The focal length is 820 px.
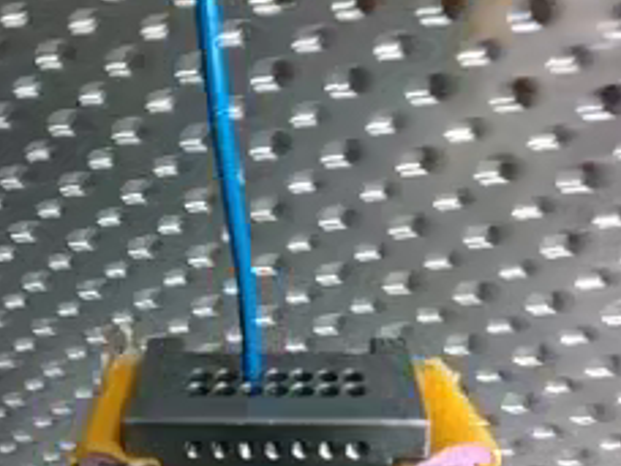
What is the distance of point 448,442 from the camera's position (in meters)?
0.11

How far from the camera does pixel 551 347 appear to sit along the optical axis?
243 mm

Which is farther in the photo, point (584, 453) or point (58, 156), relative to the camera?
point (584, 453)

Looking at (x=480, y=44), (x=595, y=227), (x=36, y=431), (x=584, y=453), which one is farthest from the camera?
(x=36, y=431)

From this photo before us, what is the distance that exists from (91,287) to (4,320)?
1.68 inches

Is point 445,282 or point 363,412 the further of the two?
point 445,282

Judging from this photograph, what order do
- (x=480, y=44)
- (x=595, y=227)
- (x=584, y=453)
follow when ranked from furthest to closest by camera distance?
(x=584, y=453)
(x=595, y=227)
(x=480, y=44)

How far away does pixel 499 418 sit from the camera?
26.2cm

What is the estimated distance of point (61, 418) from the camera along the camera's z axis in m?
0.31

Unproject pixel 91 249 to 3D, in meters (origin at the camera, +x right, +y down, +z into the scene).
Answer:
(-0.070, 0.005, 0.257)

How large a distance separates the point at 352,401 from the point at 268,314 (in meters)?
0.15

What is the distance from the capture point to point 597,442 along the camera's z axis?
0.854 feet

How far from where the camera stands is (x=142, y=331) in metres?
0.27

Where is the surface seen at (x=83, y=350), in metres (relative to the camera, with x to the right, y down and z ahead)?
(-0.080, 0.041, 0.284)

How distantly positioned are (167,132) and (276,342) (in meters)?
0.08

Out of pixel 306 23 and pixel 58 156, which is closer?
pixel 306 23

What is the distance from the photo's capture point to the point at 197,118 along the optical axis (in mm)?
223

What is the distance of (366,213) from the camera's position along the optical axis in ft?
0.75

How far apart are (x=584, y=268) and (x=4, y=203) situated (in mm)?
173

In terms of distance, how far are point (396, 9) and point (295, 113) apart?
0.124ft

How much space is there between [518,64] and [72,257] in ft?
0.49

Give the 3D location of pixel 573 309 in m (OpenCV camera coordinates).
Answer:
(0.073, 0.021, 0.234)

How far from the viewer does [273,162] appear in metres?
0.23
